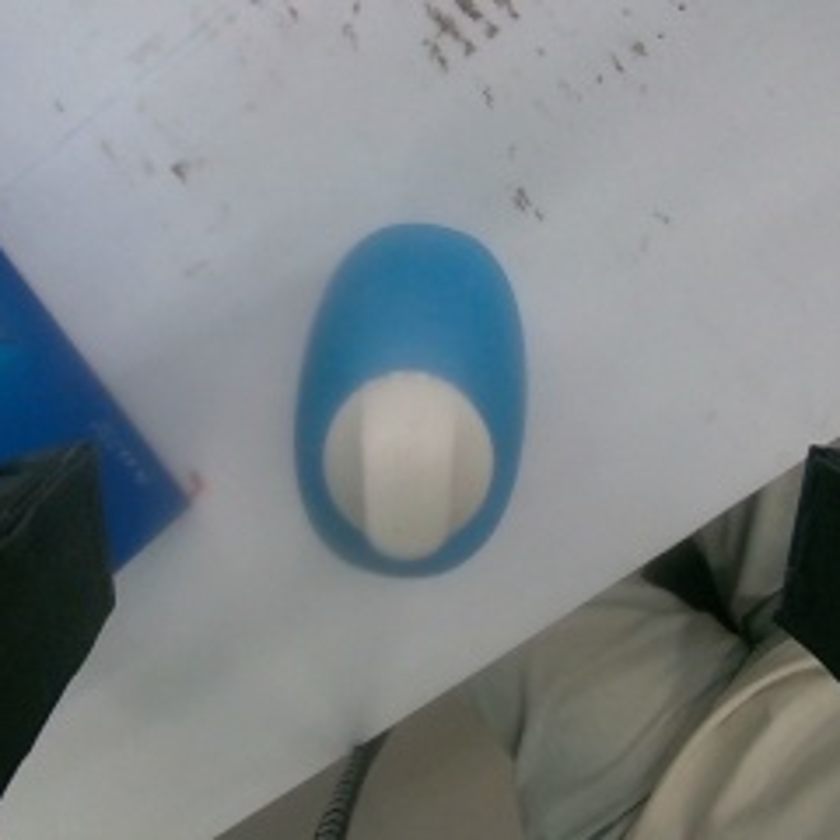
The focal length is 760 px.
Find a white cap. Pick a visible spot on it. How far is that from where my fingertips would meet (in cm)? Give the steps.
Where the fingertips would meet: pixel (432, 471), depth ≈ 11.4 cm
White cap: pixel (411, 456), depth ≈ 13.9 cm
Ahead = object depth - fingertip depth = 13.9 - 11.4 = 2.5 cm
Right of the fingertips ≈ -0.2 cm
Down from the fingertips ≈ -0.1 cm
Distance = √(ahead² + right² + down²) = √(2.5² + (-0.2)² + (-0.1)²) = 2.5 cm
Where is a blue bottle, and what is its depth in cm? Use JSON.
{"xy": [411, 411], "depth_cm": 14.1}
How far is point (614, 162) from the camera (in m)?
0.315
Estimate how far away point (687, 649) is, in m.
0.498
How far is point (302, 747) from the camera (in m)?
0.360
